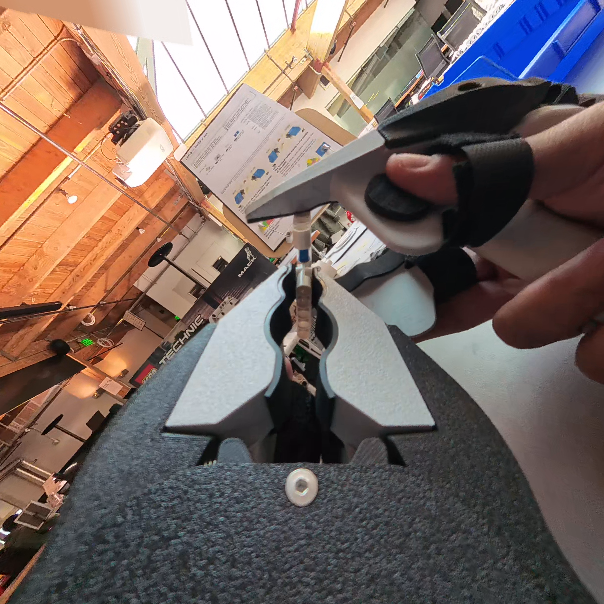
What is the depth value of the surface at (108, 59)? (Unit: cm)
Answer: It's about 232.0 centimeters away.
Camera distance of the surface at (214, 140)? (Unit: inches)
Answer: The camera is 29.6 inches from the surface at (214, 140).
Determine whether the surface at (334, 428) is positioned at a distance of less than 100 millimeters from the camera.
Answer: Yes
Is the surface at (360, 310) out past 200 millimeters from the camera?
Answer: No
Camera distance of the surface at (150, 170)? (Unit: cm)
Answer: 328.0 centimeters, roughly.
